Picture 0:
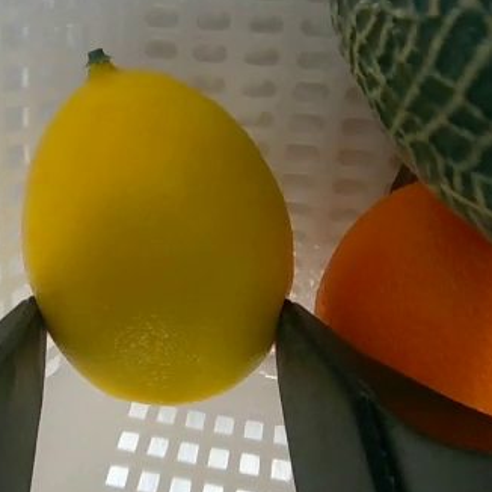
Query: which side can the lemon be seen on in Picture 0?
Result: left
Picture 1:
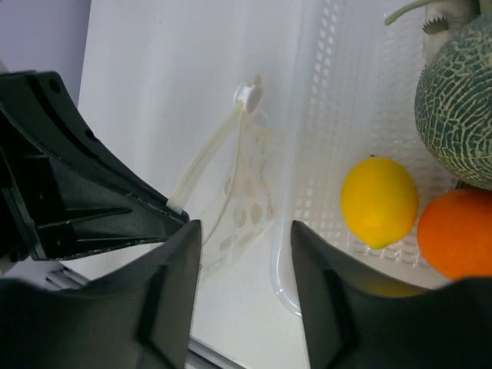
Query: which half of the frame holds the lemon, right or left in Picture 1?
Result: right
